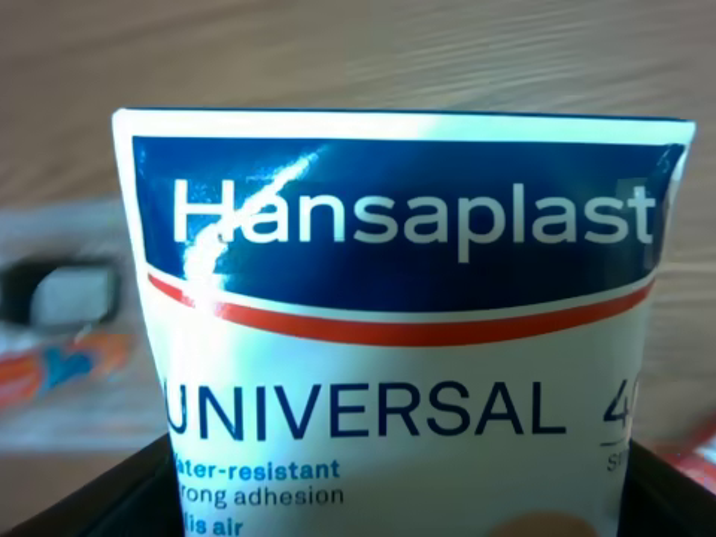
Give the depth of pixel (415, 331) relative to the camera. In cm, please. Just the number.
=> 6.0
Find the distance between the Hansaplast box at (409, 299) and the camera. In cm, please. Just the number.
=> 6.0
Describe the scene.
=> A white and blue Hansaplast Universal package is close to the camera, with dark gripper parts at its lower sides. Behind it is a blurry brown wood-like surface. Out-of-focus items, including something black and grey and something orange and blue, are on the left, and a bit of something red is at the right edge.
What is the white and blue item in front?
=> A Hansaplast package
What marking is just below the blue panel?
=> A curved red stripe runs across the package below the blue panel.
